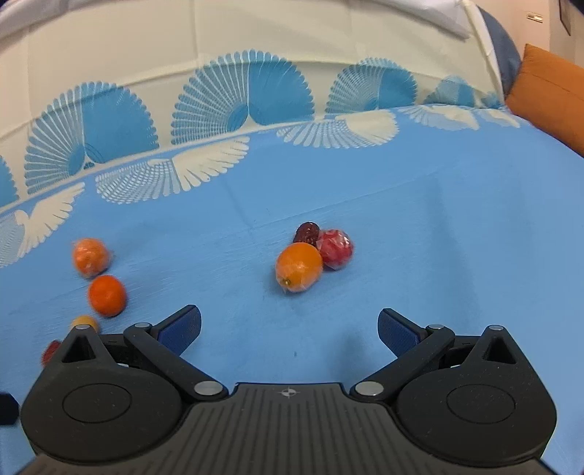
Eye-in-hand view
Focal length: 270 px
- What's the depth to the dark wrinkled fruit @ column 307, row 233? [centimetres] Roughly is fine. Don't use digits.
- Twenty-three centimetres.
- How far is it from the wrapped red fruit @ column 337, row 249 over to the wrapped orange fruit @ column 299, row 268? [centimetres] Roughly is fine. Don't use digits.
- Four centimetres.
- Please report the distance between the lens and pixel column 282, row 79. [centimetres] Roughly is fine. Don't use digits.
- Forty-four centimetres.
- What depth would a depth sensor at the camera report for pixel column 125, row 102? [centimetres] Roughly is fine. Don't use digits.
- Thirty-four centimetres.
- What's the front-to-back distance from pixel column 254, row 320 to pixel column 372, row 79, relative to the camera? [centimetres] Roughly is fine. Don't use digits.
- Thirty-one centimetres.
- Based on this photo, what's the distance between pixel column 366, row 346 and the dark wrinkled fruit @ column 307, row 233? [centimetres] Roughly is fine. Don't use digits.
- Eleven centimetres.
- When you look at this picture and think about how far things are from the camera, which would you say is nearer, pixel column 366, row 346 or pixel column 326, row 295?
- Pixel column 366, row 346.
